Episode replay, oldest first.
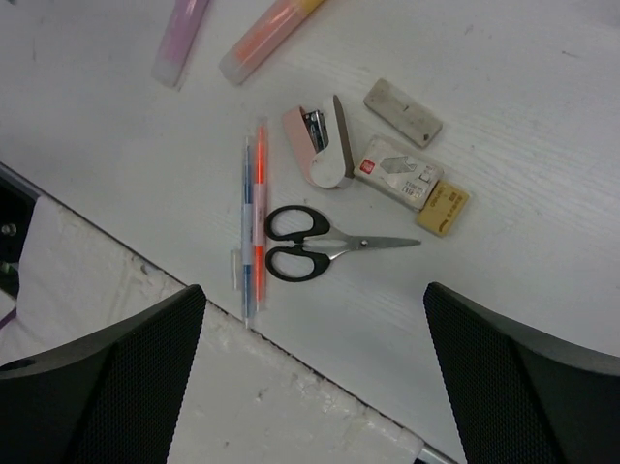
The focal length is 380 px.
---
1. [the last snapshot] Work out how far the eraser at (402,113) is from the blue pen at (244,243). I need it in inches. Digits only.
6.0
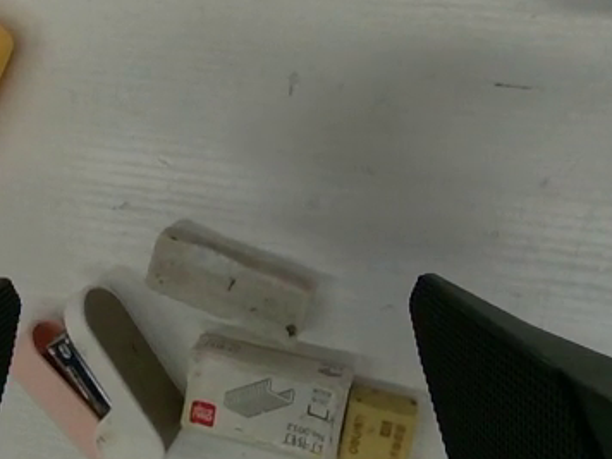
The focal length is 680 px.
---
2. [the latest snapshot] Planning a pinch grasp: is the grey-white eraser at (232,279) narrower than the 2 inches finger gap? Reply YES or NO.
YES
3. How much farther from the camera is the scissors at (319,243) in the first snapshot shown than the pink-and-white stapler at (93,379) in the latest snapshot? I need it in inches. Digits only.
2.3
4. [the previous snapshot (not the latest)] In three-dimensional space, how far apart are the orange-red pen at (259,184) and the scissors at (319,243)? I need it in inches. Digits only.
2.6
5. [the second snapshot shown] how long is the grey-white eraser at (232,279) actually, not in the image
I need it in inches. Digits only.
2.2
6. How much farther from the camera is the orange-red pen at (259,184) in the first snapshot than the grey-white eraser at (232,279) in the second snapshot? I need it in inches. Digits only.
3.1
